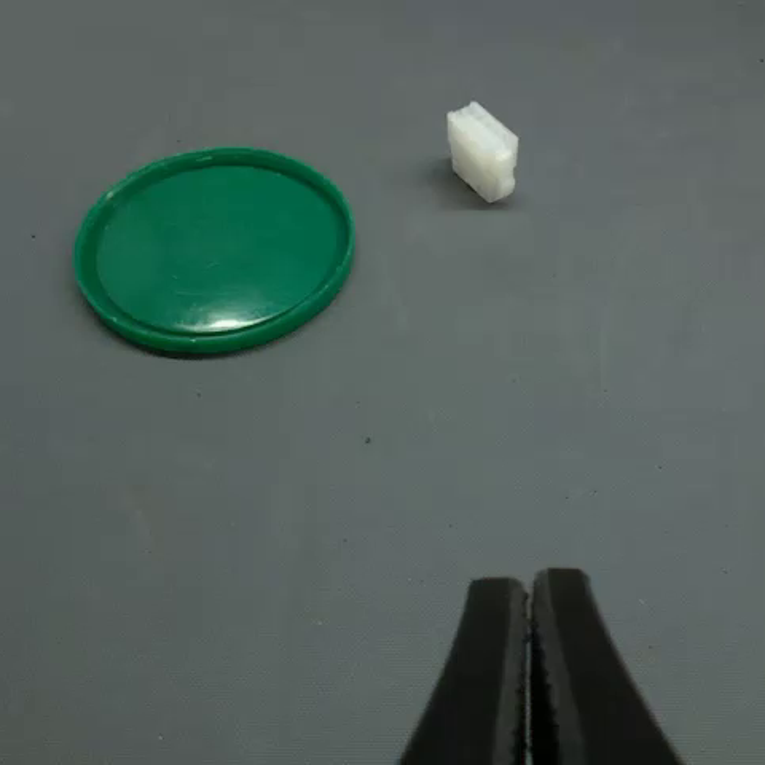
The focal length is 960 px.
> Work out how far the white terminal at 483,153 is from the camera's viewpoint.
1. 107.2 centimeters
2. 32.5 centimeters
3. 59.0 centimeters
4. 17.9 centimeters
2
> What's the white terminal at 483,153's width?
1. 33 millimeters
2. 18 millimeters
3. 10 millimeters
1
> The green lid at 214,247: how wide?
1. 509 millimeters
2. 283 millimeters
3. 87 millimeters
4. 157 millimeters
3
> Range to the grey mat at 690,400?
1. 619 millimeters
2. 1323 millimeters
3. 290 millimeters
3
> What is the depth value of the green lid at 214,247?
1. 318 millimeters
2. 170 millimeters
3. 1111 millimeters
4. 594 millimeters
1
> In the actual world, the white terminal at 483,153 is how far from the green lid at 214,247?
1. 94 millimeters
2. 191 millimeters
1
